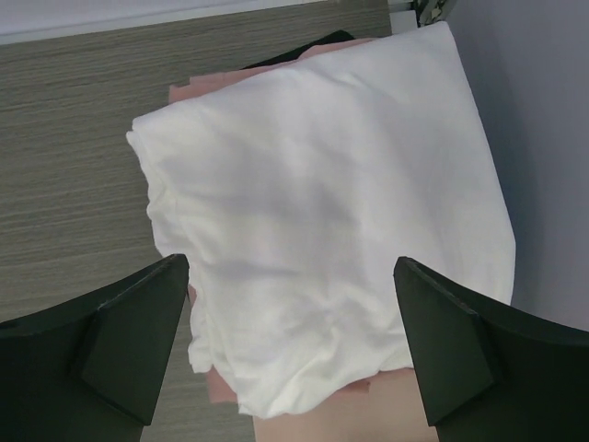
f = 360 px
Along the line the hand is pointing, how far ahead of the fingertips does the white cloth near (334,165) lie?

Around 9.3 centimeters

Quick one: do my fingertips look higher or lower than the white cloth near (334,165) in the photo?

Lower

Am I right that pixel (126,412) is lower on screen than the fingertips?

Yes

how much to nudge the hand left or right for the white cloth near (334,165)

Right 2.7 centimeters

